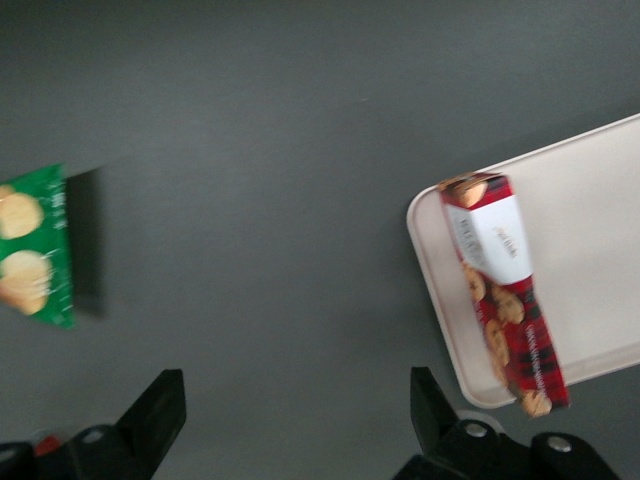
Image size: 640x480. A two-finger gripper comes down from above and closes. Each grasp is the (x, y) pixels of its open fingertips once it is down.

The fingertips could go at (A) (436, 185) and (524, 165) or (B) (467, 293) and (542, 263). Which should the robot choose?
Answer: B

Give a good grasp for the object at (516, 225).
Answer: [[453, 269], [538, 249]]

